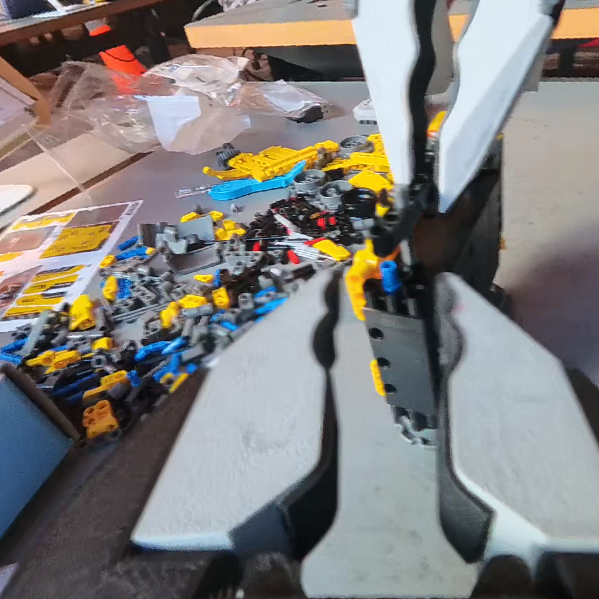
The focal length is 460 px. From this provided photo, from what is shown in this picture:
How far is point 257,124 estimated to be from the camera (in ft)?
2.091

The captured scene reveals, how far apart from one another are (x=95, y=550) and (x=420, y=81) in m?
0.156

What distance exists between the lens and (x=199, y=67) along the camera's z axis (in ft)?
2.085

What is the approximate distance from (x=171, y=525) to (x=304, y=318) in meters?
0.054

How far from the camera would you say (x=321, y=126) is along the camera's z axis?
0.588 metres

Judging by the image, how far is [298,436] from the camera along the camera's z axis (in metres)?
0.079

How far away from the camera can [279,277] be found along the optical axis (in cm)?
34.5

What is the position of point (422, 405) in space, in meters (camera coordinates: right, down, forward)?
(0.049, 0.041, 0.168)

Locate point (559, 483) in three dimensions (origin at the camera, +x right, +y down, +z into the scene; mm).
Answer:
(40, 29, 63)

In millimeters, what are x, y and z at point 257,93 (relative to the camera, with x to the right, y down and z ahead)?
(-45, -273, 646)

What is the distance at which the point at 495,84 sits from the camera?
0.133 metres

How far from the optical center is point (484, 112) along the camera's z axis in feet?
0.450

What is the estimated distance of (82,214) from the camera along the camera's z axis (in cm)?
51.3

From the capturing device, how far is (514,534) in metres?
0.058
